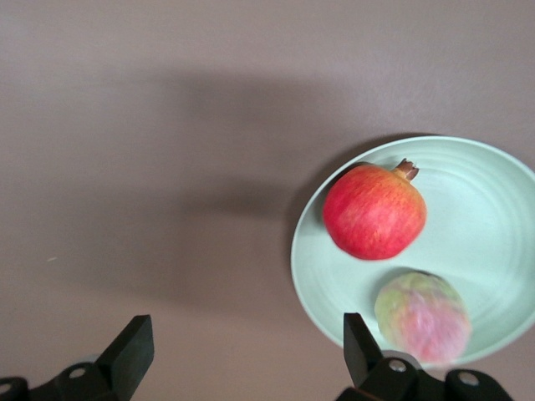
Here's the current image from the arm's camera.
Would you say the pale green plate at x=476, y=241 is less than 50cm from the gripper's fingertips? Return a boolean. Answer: True
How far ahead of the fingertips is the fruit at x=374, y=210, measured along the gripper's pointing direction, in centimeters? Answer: ~7.9cm
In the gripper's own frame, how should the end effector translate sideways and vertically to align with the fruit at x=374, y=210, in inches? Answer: Right 3.5in, then up 1.7in
